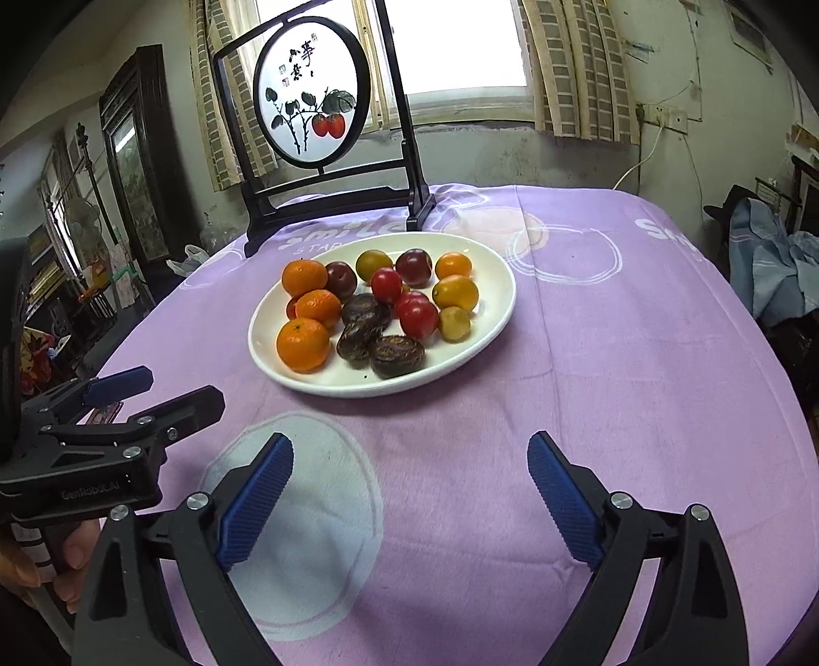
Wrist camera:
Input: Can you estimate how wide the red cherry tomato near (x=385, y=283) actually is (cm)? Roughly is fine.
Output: A grasp on the red cherry tomato near (x=385, y=283) requires a jaw opening of about 3 cm.
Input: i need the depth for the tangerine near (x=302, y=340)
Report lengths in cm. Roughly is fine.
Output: The estimated depth of the tangerine near (x=302, y=340) from the camera is 24 cm.
